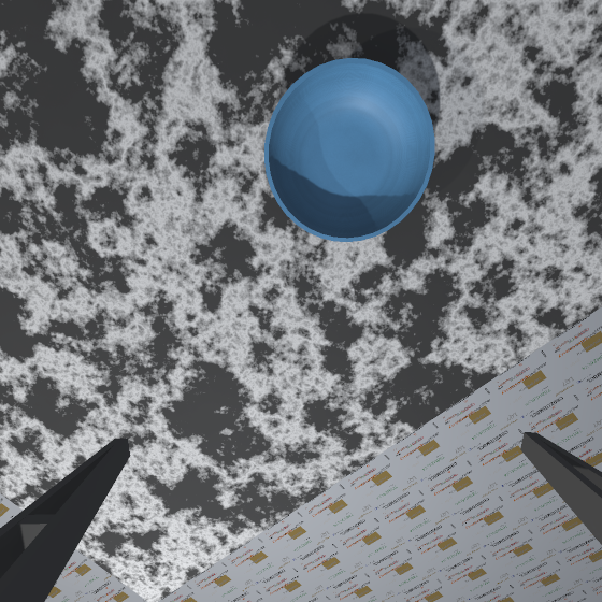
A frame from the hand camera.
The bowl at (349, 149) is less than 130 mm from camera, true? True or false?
False.
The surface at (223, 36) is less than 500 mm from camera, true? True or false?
True.
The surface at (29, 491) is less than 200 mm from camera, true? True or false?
False.
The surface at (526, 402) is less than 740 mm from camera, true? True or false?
False.
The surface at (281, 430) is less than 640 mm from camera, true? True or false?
True.
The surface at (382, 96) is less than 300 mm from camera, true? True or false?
True.
